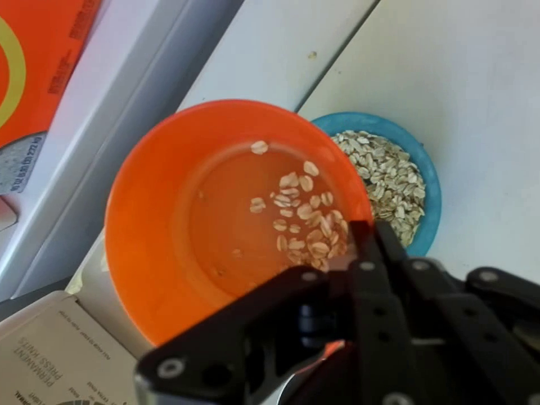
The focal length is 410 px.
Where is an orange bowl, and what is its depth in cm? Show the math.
Location: (149, 224)
Endpoints: (106, 256), (341, 151)
Size in pixels = sqrt((341 - 106)^2 + (256 - 151)^2) = 257 px
Real size: about 11.3 cm
Distance = focal length * real size / size in pixels = 410 * 11.3 / 257 = 18.0 cm
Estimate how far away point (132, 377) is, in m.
0.080
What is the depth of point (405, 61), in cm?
29.8
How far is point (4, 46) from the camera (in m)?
0.311
